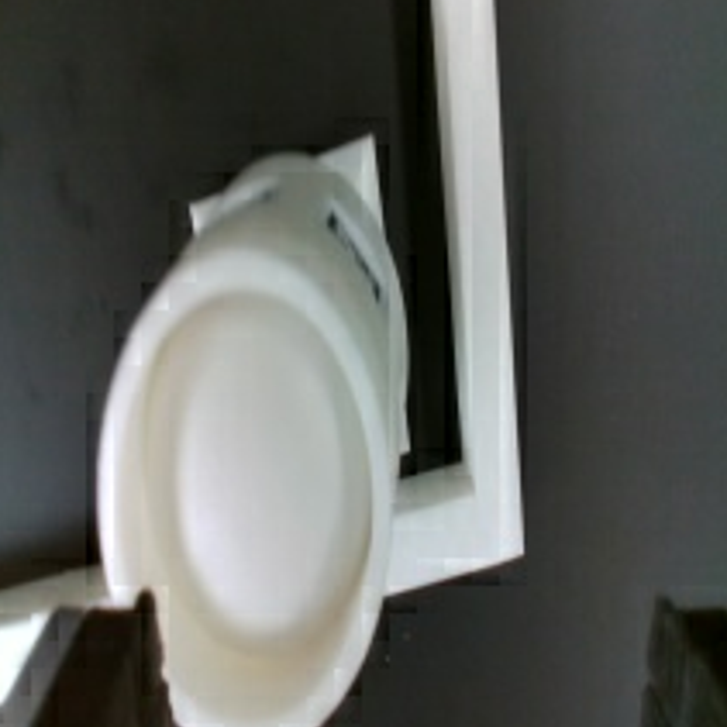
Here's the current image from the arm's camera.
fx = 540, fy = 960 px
Give me the range from the camera to the spot at <43, 298>. Use cm.
Looks like 26.0 centimeters.
Depth estimate for the spot at <432, 680>, please. Use cm.
It's roughly 28.8 centimeters from the lens.
Please tell me the depth of the spot at <353, 101> as seen from the camera. Use cm.
It's roughly 25.6 centimeters from the lens.
What's the depth of the spot at <549, 222> in this frame? Use cm.
Its depth is about 26.5 centimeters.
What's the spatial distance between the spot at <353, 101> and the spot at <43, 298>? Use cm.
They're about 15.6 centimeters apart.
Quick one: depth of the spot at <105, 353>? Use cm.
About 26.4 centimeters from the camera.
From this vantage point, how far off is the spot at <463, 504>? Use cm.
It's roughly 25.2 centimeters from the lens.
need distance the spot at <456, 353> to the spot at <432, 680>
Use cm.
Around 10.1 centimeters.
